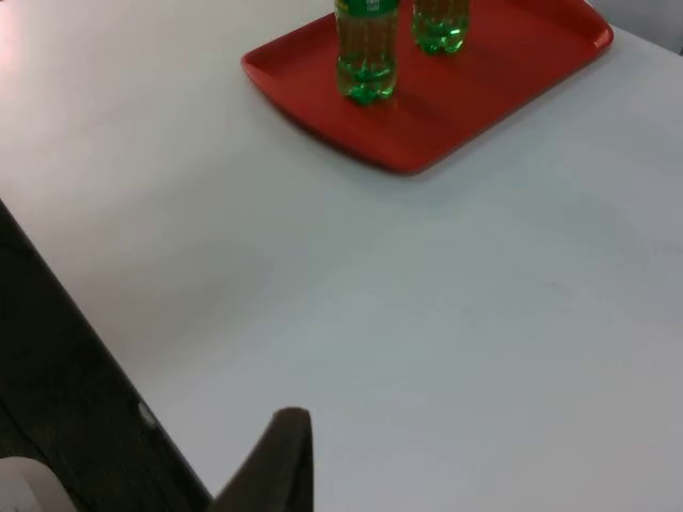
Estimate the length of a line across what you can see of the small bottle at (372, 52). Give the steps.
True span ≈ 5.5 cm
Endpoints: (338, 52), (395, 52)
Span in pixels = 395 − 338 = 57 px
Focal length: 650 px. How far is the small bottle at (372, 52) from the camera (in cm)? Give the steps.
Distance from the camera = focal length × true span / span in pixels = 650 × 5.5 / 57 = 62.7 cm
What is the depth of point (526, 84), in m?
0.68
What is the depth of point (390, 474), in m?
0.41
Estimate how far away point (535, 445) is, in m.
0.42
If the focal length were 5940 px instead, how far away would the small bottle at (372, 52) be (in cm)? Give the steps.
Distance from the camera = focal length × true span / span in pixels = 5940 × 5.5 / 57 = 573.2 cm
